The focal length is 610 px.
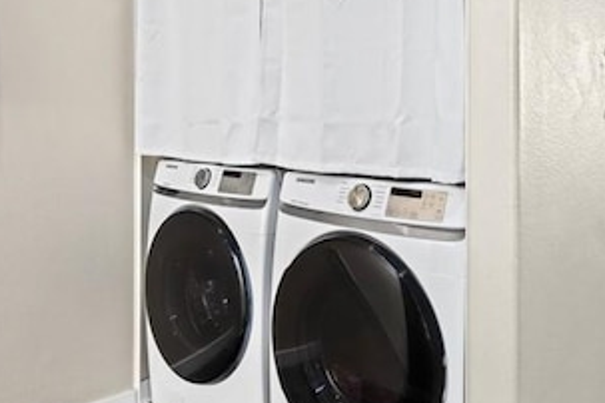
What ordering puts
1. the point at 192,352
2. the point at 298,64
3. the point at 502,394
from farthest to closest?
the point at 192,352 > the point at 298,64 > the point at 502,394

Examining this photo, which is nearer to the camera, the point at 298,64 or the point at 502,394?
the point at 502,394

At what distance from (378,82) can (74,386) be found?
169 cm

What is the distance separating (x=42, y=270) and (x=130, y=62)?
82 centimetres

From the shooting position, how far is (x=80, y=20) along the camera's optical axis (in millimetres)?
2362

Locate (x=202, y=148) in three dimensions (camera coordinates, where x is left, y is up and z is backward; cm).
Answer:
(33, 19, -220)

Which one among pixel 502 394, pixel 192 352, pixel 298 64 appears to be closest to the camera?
pixel 502 394

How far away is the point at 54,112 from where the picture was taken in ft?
7.71

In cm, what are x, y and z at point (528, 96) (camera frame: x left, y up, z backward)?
(-50, 23, -128)

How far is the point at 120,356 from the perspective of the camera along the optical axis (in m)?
2.62

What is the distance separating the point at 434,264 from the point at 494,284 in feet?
0.52

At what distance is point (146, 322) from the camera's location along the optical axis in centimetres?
258

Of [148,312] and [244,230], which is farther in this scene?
[148,312]

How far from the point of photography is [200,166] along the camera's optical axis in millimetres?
2225

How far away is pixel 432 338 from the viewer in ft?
4.79

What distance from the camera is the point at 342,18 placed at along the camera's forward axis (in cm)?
162

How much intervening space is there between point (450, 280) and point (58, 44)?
1688 millimetres

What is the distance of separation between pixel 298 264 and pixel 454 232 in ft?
1.70

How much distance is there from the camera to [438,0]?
1389 mm

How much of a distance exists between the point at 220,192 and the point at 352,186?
603mm

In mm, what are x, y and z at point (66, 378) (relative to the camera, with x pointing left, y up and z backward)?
(822, -618, -2489)

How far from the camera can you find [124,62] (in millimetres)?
2483
